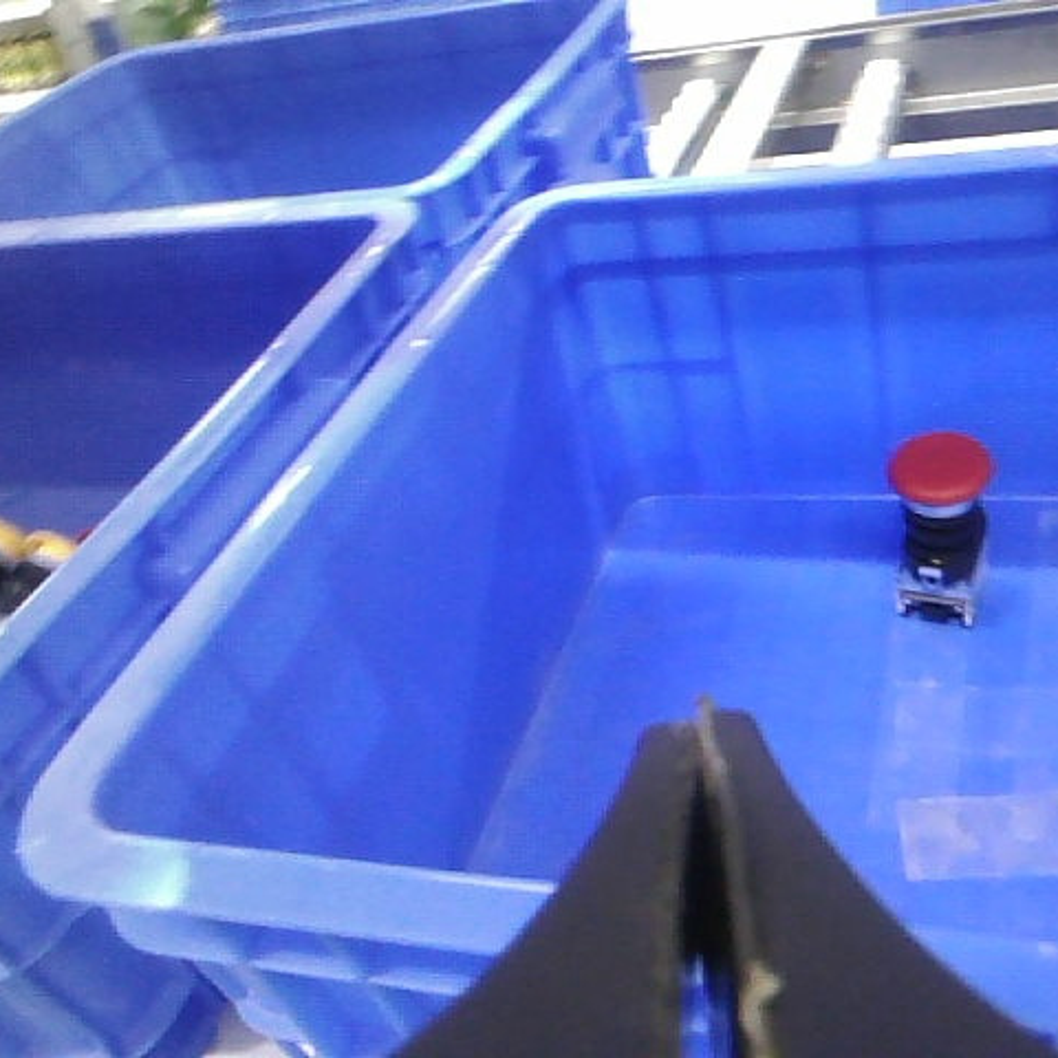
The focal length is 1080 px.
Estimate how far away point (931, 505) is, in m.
0.40
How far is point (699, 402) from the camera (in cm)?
49.4
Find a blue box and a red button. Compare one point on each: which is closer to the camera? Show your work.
Blue box: pixel (613, 457), depth ≈ 51.5 cm
Red button: pixel (942, 468), depth ≈ 40.2 cm
Compare the depths: 40.2 < 51.5
Answer: red button
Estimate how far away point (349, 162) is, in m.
0.82
